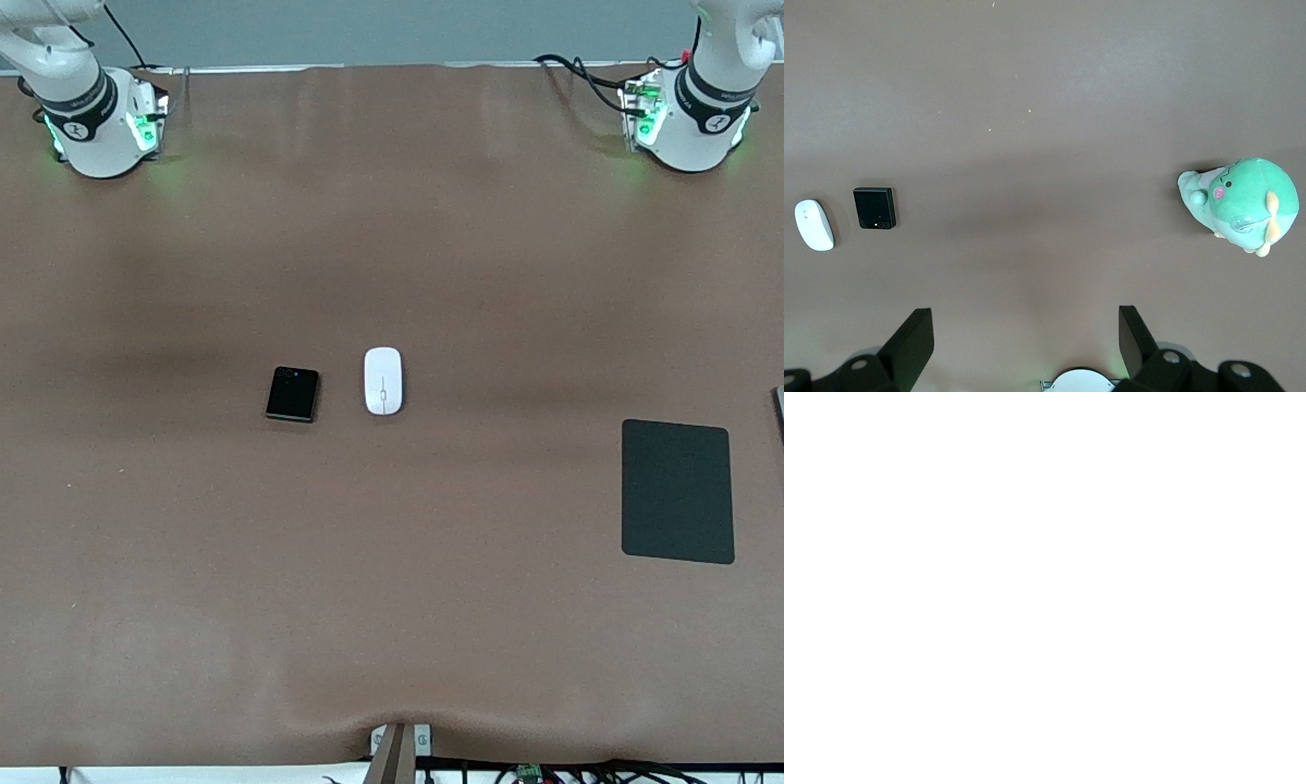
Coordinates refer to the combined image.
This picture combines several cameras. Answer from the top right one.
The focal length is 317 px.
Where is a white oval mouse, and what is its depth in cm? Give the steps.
Position in the image: (815, 224)
Opposite edges: (804, 201), (822, 251)
Size in pixels = sqrt((822 - 804)^2 + (251 - 201)^2) = 53 px
Actual size ≈ 11.2 cm
Depth = focal length * actual size / size in pixels = 317 * 11.2 / 53 = 67.0 cm
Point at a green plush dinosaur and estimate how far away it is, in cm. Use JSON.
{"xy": [1240, 202], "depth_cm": 40.1}
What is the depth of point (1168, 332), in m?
0.656
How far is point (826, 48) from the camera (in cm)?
56.5
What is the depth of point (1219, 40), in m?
0.500
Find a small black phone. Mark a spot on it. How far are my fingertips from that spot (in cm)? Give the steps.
Where the fingertips would meet: pixel (1025, 312), depth ≈ 16.4 cm
Small black phone: pixel (875, 208), depth ≈ 62.8 cm
Forward = object depth - fingertip depth = 62.8 - 16.4 = 46.4 cm
Right of the fingertips ≈ -33.3 cm
Down from the fingertips ≈ -3.9 cm
Distance = sqrt(forward^2 + right^2 + down^2) = sqrt(46.4^2 + (-33.3)^2 + (-3.9)^2) = 57.2 cm
